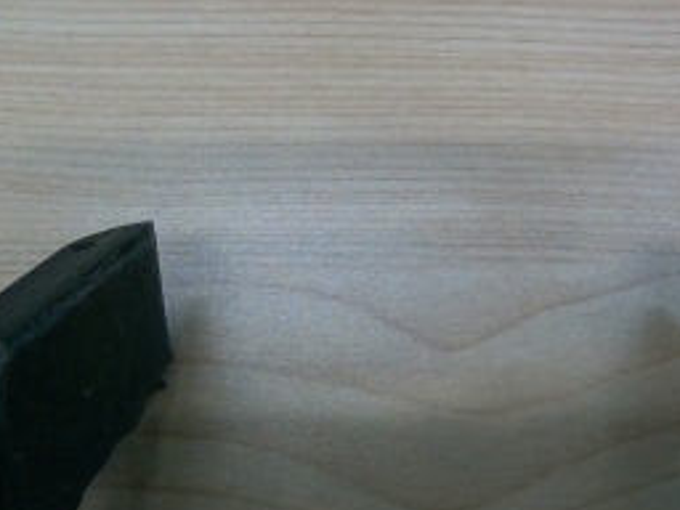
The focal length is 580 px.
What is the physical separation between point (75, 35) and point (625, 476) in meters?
0.14

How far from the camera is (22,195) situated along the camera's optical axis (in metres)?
0.12

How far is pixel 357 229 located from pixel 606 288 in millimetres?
48

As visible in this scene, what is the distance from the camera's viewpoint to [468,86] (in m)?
0.12

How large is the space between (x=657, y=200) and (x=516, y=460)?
0.186 ft

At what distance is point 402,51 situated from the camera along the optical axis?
12.5 centimetres

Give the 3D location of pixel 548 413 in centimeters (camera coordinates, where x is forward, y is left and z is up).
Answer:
(9.9, -3.6, -2.7)

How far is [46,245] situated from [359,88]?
0.227 ft

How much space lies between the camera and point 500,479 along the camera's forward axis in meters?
0.10

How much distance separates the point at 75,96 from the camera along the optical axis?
0.13m

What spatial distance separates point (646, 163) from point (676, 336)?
1.36 inches

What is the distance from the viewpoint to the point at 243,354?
10.8 centimetres

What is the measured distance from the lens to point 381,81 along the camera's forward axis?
122mm

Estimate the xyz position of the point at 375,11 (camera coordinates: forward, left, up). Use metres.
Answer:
(0.130, -0.008, 0.056)

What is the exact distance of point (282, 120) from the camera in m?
0.12

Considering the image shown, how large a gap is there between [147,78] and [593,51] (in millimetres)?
98

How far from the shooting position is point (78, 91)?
0.416ft

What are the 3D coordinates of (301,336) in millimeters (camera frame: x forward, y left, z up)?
(106, 7, -15)
